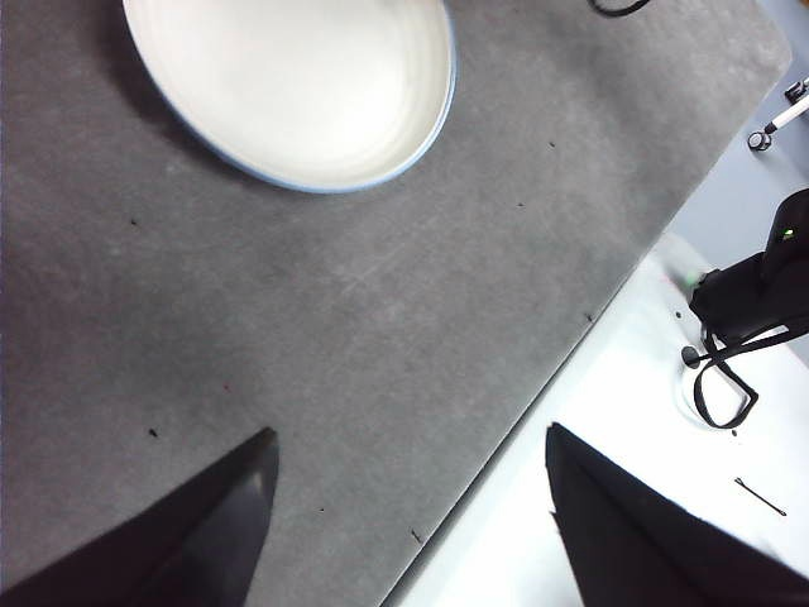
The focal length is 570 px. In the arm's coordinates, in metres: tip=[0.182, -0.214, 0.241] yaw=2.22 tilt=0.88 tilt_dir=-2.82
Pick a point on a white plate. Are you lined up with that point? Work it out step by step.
White plate: at (321, 95)
Spot straight below the gripper: (268, 532)
Offset right in the image ≈ 0.002 m
Offset up in the image ≈ 0.290 m
Image right, in the arm's axes = (cos(yaw), sin(yaw)) = (cos(2.22), sin(2.22)) = (-0.605, 0.797)
Image up, in the arm's axes = (-sin(yaw), cos(yaw)) = (-0.797, -0.605)
Move = offset right × image right + offset up × image up = 0.002 × (-0.605, 0.797) + 0.290 × (-0.797, -0.605) = (-0.232, -0.174) m
Goal = tip + move = (0.182, -0.214) + (-0.232, -0.174) = (-0.050, -0.388) m
Length of the move = √((-0.232)² + (-0.174)²) = 0.290 m
Lined up (within 0.02 m)? 0.290 ≥ 0.02, so no
